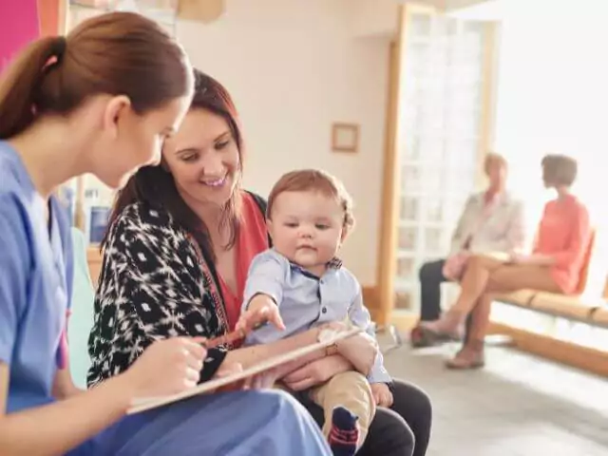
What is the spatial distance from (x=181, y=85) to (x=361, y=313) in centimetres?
73

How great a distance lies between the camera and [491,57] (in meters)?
5.28

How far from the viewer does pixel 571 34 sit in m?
5.30

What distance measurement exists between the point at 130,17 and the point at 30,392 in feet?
1.52

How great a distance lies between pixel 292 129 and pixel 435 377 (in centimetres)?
238

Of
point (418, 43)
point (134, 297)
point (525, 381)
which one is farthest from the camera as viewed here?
point (418, 43)

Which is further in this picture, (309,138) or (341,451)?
(309,138)

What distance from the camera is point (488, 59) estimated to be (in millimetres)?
5285

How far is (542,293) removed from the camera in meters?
4.51

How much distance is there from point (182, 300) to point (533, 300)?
361cm

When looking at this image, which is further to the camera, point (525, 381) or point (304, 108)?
point (304, 108)

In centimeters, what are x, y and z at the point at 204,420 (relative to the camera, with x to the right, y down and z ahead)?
(-12, 23, 97)

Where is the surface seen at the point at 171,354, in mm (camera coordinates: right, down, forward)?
(-153, 146, 923)

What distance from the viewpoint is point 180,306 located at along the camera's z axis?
123 centimetres

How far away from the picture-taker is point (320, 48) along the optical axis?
5828 mm

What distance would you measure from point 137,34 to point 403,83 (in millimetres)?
4357

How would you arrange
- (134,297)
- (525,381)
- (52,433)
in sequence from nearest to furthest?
(52,433) < (134,297) < (525,381)

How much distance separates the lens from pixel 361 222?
597cm

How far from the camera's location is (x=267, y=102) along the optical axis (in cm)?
571

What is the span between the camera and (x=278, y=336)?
4.66 feet

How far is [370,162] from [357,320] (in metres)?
4.50

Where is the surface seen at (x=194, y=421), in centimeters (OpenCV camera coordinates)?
(-13, 23, 97)
